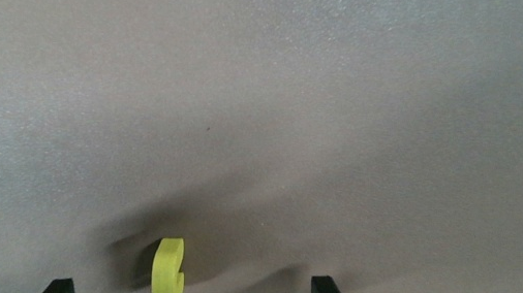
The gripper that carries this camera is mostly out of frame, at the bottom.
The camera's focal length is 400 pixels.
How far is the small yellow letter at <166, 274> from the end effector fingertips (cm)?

From the fingertips, the distance to the small yellow letter at <166, 274> comes to 3.0 cm.

